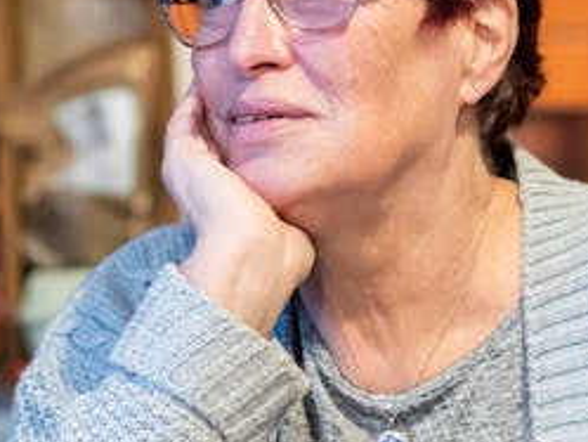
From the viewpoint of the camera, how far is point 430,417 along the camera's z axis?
4.60 ft

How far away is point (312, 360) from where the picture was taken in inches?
56.6

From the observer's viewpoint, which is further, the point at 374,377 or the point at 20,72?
the point at 20,72

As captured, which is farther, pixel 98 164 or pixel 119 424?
pixel 98 164

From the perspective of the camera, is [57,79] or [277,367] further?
[57,79]

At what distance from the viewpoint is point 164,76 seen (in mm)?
2299

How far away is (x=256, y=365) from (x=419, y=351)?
7.0 inches

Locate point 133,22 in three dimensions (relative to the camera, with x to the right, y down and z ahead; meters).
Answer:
(-0.18, -0.22, 2.41)

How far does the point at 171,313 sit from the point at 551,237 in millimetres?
274

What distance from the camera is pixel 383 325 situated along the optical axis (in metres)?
1.43

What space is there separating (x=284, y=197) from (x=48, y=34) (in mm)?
1131

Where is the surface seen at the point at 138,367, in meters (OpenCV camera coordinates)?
(-0.09, 0.09, 1.27)

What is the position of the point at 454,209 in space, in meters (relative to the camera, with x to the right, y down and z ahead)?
(0.10, -0.01, 1.42)

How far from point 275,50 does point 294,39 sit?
15mm

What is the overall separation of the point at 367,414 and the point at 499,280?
126mm

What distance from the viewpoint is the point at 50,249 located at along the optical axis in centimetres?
230

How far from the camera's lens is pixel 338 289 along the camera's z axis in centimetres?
143

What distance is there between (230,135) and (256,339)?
159 mm

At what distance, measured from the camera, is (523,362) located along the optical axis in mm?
1402

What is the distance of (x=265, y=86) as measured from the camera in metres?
1.33

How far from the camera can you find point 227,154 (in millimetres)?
1402
